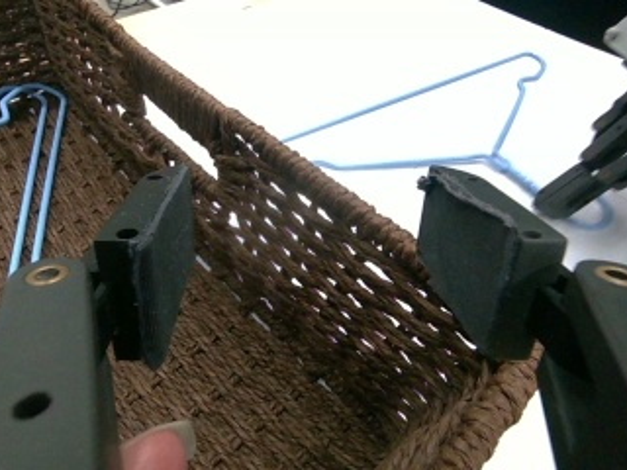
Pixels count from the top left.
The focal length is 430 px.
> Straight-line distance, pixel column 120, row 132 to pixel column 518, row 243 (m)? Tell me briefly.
I get 0.251m.
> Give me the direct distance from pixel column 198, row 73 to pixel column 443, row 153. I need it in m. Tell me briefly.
That's roughly 0.237m.
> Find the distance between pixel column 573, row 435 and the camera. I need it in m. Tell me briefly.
Its depth is about 0.070m.
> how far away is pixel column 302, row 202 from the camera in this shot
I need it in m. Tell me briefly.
Somewhere near 0.173m.
